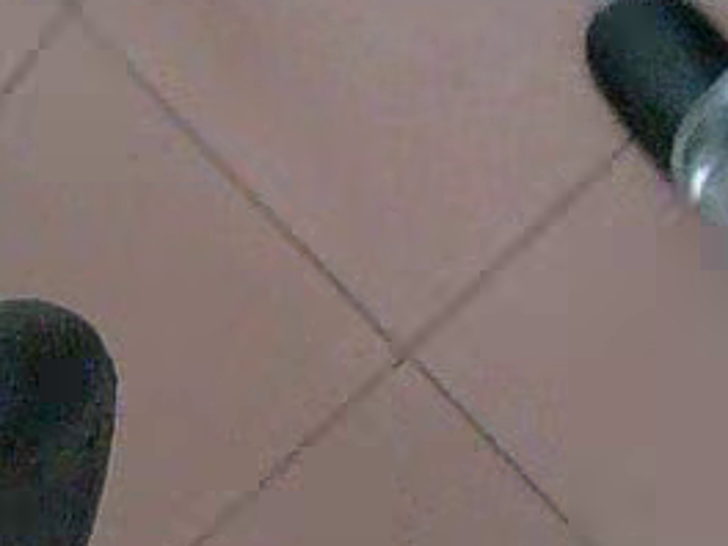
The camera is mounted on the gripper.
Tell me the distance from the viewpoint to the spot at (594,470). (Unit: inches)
26.7
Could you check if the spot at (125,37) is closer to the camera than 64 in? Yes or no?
Yes
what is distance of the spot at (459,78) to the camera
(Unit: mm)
643
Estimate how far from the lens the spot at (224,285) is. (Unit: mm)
711
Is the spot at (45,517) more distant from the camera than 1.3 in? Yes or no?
Yes
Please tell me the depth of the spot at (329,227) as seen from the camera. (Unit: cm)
68.4
